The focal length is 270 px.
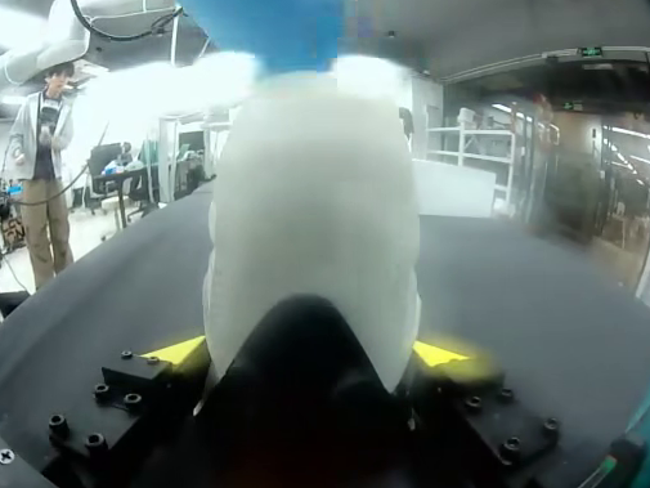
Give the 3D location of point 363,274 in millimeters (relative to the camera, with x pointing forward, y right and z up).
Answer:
(71, 10, -8)

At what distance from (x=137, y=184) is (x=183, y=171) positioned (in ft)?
3.322

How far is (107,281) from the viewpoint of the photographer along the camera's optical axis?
18.1 cm

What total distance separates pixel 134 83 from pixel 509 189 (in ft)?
19.131

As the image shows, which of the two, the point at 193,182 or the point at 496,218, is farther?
the point at 193,182

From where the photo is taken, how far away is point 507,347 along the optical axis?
0.135 m

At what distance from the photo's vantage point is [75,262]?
207 mm

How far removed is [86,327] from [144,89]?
486.5 cm

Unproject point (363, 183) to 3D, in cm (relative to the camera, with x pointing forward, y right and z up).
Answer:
(6.7, 1.0, 1.5)

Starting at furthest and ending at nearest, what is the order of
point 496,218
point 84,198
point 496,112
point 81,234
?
point 496,112, point 84,198, point 81,234, point 496,218

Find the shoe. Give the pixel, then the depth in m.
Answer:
(314,205), 0.067 m

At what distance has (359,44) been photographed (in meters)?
3.878

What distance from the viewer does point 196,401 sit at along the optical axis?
8.2 centimetres

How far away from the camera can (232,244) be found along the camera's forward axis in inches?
2.75

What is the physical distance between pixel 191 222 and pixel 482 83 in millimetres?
5396

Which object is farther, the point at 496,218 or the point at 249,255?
the point at 496,218

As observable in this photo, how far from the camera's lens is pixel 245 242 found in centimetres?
6.9

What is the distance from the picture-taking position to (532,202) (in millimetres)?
2674
